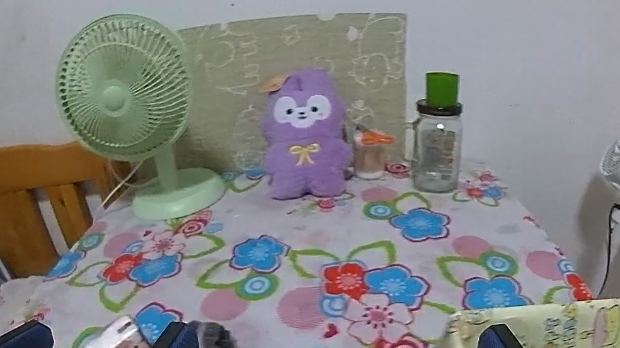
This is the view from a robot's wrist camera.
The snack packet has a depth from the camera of 24.9cm.
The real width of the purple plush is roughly 12.9cm.
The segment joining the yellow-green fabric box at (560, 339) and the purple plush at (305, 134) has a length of 46.0cm.
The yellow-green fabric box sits 23.4cm from the camera.
